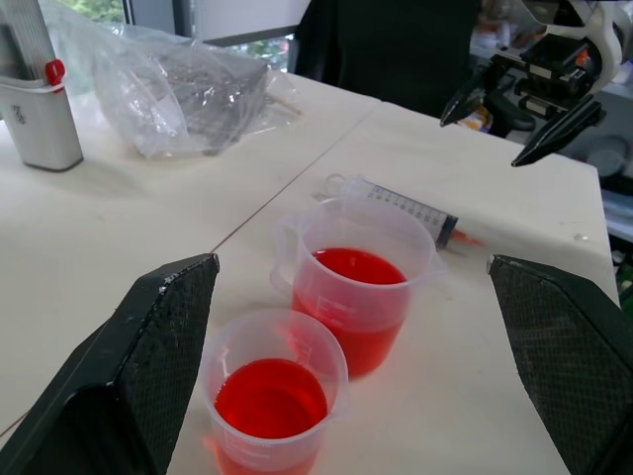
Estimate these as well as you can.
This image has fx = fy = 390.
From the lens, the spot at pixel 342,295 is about 23.3 cm away.
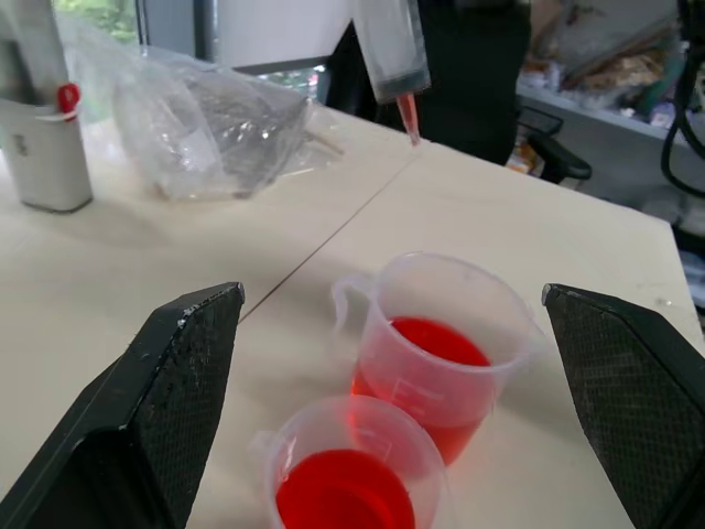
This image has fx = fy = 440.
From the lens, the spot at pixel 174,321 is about 7.2 cm away.
